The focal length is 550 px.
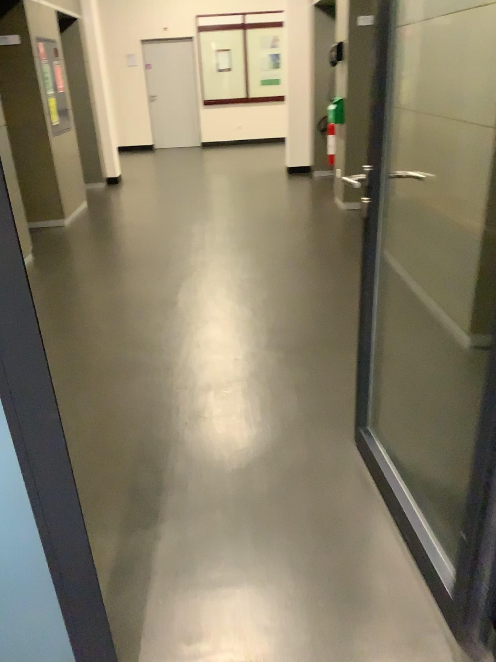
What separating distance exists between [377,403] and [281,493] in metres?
0.51

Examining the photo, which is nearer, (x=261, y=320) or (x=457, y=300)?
(x=457, y=300)

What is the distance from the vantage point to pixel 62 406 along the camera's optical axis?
2.61 metres

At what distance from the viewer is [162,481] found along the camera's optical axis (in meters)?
2.06

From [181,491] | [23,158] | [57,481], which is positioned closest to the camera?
[57,481]

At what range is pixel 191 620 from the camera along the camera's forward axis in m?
1.52

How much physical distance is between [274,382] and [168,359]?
629 millimetres

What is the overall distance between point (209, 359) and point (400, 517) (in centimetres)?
144

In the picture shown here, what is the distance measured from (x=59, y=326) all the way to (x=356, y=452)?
2146mm

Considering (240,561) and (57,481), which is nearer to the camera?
(57,481)

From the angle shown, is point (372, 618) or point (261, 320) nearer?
point (372, 618)

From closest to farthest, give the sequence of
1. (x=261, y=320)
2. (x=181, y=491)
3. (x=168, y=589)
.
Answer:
(x=168, y=589)
(x=181, y=491)
(x=261, y=320)

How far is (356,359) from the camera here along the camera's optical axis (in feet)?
6.58

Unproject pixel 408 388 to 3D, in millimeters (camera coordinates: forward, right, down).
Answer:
(2617, 768, 305)

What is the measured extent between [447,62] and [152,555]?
2.81 metres

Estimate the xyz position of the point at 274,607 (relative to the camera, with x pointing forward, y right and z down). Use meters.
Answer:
(1.55, 0.08, 0.80)

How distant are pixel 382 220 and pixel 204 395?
1261mm

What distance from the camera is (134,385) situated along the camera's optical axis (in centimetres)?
273

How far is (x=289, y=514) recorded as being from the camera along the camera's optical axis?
1.88 metres

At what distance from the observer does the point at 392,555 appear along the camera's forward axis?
1.70 m

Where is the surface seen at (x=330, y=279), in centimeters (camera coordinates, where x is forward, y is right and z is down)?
(398, 61, -32)

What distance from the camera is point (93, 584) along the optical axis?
1131 millimetres

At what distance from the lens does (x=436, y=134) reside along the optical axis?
315 cm
